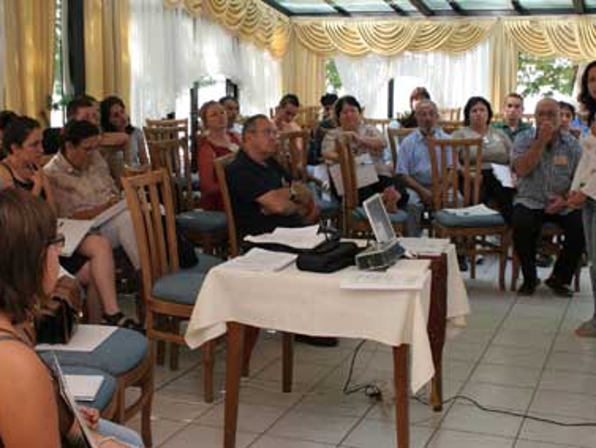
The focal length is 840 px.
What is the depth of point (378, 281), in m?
2.527
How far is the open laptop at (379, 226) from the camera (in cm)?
278.7
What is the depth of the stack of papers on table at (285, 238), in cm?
301.6
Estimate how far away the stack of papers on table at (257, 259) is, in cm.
277.3
